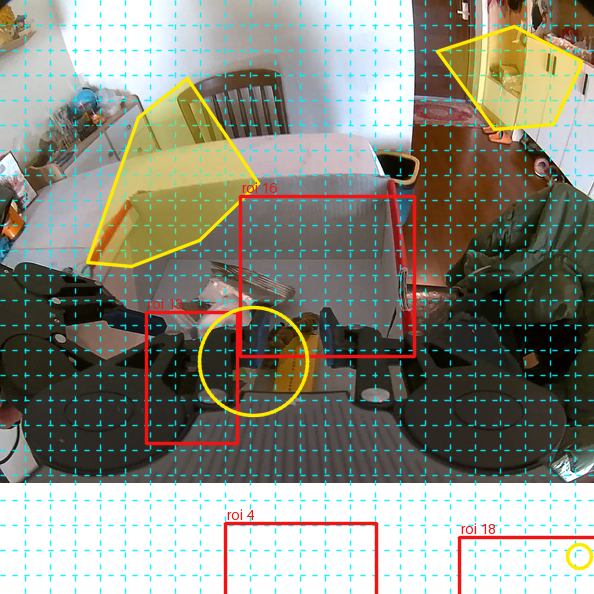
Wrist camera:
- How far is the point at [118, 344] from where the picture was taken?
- 242 millimetres.
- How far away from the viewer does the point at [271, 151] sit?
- 485 millimetres.
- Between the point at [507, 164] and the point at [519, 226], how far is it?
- 1695 millimetres.
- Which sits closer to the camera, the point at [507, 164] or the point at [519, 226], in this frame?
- The point at [519, 226].
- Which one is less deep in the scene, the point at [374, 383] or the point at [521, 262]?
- The point at [374, 383].
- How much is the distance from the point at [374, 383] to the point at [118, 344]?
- 286 millimetres.
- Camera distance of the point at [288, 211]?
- 264 millimetres.
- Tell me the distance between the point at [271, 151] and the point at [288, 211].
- 265 millimetres.
